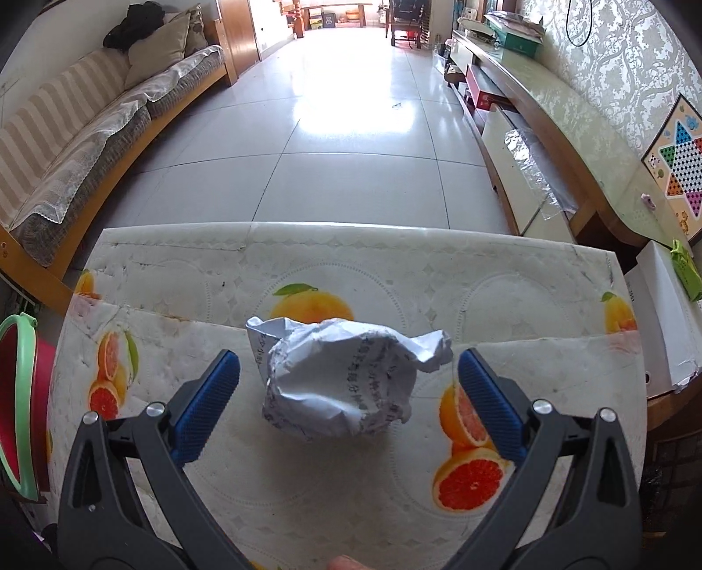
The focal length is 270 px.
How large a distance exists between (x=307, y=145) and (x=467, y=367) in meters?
1.060

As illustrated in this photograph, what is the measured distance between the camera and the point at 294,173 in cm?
88.8

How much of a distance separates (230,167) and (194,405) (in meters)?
1.073

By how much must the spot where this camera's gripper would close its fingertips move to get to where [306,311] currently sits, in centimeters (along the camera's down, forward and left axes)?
(-1.5, 2.5, 2.5)

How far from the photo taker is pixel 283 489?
103mm

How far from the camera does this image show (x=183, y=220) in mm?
807

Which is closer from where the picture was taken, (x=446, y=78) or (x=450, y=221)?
(x=450, y=221)

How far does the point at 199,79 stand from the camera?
1.120 m

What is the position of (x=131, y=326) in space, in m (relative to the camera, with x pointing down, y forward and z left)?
(0.038, 0.149, 0.161)

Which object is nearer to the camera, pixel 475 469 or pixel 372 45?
pixel 475 469

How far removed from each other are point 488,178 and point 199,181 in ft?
3.638

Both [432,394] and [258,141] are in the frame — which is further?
[258,141]

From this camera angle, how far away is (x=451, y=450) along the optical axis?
4.32 inches

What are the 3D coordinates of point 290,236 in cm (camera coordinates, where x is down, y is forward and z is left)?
(-2.7, 18.1, 4.0)

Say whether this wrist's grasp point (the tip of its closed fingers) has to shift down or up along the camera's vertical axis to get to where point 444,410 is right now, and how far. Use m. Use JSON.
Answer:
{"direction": "down", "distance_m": 0.034}

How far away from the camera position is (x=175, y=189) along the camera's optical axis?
90.5cm

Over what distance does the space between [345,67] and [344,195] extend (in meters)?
1.449

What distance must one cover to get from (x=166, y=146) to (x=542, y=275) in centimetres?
166.1

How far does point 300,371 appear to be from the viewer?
82 millimetres

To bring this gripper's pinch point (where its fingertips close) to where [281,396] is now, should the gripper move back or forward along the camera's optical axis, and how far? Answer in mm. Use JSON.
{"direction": "back", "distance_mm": 51}

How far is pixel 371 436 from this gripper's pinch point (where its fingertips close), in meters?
0.047

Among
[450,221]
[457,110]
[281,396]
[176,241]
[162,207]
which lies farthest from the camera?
[457,110]

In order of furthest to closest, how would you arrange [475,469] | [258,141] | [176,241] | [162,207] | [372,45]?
[372,45] → [258,141] → [162,207] → [176,241] → [475,469]

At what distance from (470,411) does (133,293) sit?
0.246m

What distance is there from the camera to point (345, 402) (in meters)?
0.080

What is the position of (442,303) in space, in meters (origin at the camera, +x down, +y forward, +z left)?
(0.017, 0.152, -0.055)

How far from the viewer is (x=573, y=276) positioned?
0.153 m
